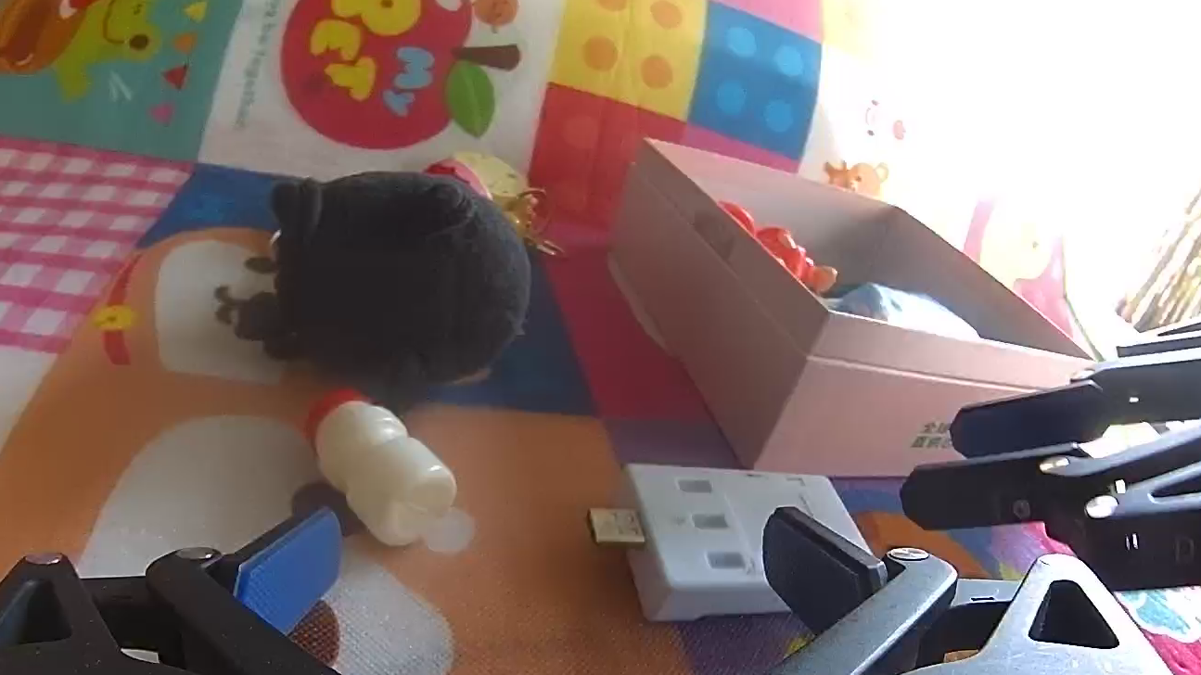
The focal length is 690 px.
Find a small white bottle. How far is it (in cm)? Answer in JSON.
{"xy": [385, 471], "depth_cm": 17.0}
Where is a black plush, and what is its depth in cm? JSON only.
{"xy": [403, 276], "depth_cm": 20.6}
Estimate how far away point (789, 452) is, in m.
0.238
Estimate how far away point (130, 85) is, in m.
0.340
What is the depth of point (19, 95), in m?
0.315
